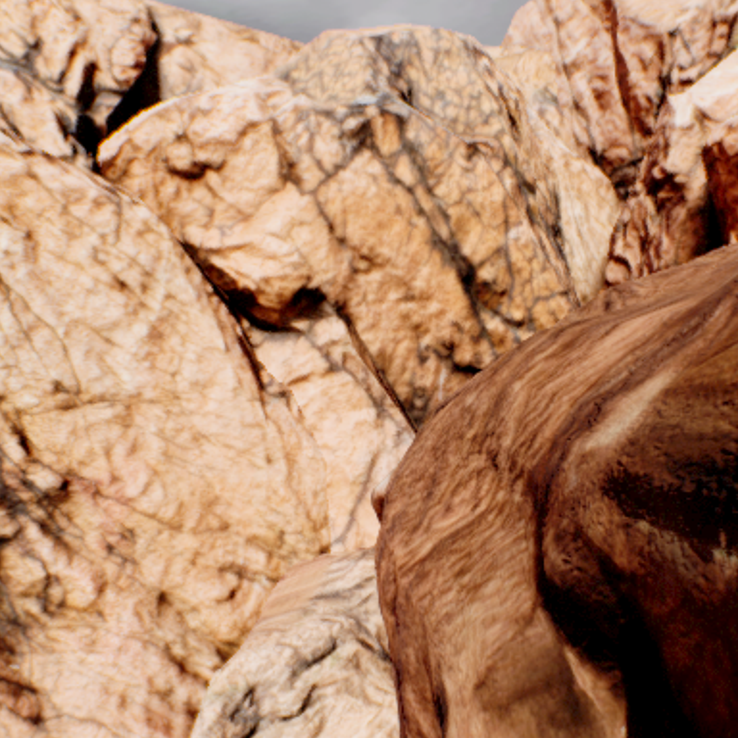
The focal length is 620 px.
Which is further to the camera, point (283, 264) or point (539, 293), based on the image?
point (539, 293)

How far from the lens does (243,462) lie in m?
23.0

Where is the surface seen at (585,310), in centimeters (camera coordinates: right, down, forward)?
(370, -99, 1018)

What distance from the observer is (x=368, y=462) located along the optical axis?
2453 cm

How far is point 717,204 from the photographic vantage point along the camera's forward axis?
1003 inches

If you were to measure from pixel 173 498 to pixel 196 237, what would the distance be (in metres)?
11.3

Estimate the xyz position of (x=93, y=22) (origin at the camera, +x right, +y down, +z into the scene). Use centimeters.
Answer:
(-1055, -1350, 2795)

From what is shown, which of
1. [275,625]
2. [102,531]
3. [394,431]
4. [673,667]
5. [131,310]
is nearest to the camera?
[673,667]

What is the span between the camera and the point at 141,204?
25.6 metres

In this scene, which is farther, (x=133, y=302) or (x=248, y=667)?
(x=133, y=302)

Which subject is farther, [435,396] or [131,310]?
[435,396]

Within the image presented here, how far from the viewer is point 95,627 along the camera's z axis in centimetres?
1821

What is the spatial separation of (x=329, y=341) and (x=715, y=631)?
24.7 m

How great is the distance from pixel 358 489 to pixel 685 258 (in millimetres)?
19054

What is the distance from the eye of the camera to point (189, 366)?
23.9 meters

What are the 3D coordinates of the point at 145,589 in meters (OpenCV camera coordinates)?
(-6.60, 6.71, 19.17)

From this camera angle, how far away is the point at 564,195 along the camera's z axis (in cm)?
3836

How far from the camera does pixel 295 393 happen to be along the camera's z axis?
1039 inches

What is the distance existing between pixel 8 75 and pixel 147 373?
12.3m

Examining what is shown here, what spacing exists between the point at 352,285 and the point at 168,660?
16316 millimetres

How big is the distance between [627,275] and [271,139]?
65.3ft

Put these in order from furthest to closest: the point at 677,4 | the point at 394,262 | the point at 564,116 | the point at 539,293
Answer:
the point at 564,116 > the point at 677,4 > the point at 539,293 > the point at 394,262

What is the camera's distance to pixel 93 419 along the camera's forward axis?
21.1 meters
